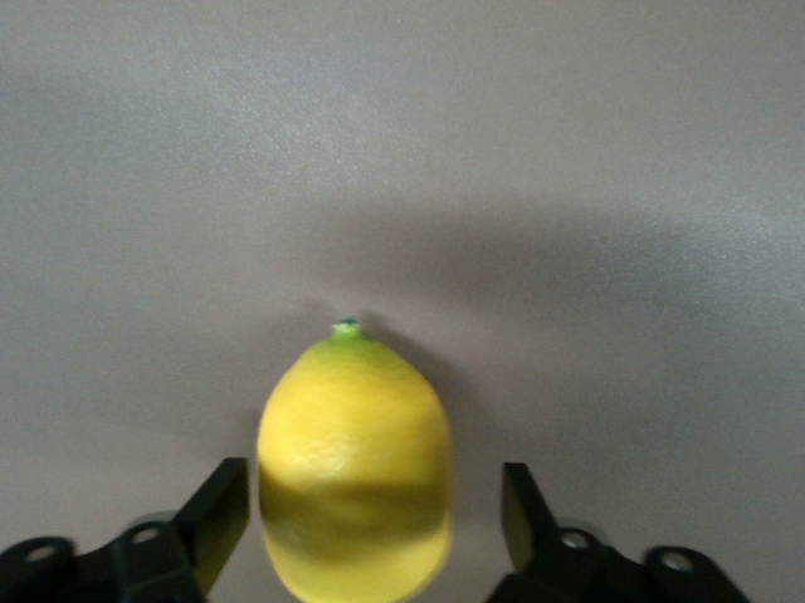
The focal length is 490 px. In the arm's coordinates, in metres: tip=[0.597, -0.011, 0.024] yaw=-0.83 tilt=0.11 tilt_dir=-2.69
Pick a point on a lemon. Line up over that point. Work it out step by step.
Lemon: pixel (354, 472)
Spot straight below the gripper: (375, 491)
Error right in the picture ≈ -0.002 m
Error up in the picture ≈ 0.024 m
Picture right, in the arm's axes = (cos(yaw), sin(yaw)) = (cos(-0.83), sin(-0.83)) = (0.675, -0.738)
Picture up, in the arm's axes = (-sin(yaw), cos(yaw)) = (0.738, 0.675)
Move = error right × picture right + error up × picture up = -0.002 × (0.675, -0.738) + 0.024 × (0.738, 0.675) = (0.016, 0.018) m
Goal = tip + move = (0.597, -0.011) + (0.016, 0.018) = (0.613, 0.007) m
Distance to move = √(0.016² + 0.018²) = 0.024 m
Lined up to begin with (within 0.02 m)? 0.024 ≥ 0.02, so no
